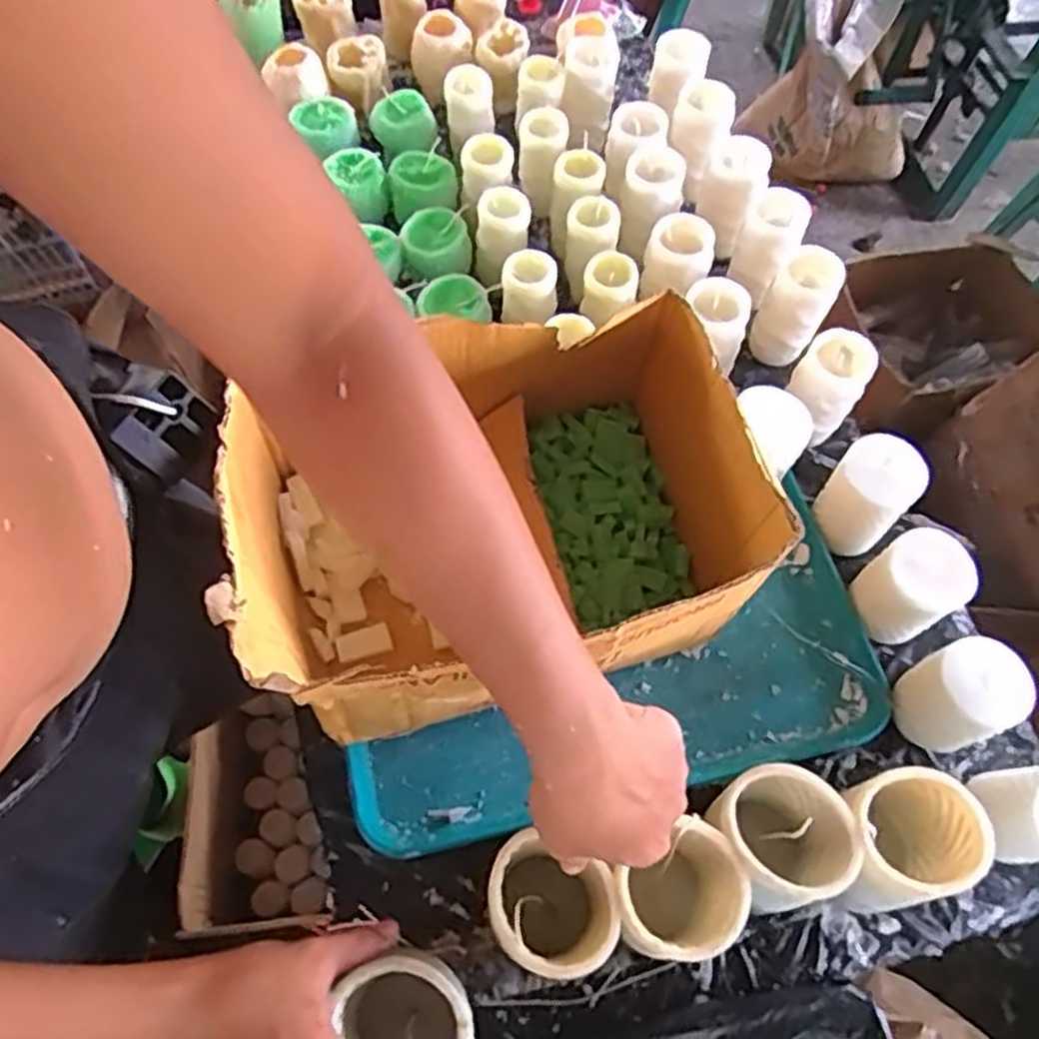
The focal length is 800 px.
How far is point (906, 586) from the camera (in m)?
0.631
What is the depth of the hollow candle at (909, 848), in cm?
57.3
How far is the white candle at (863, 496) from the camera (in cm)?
70.5
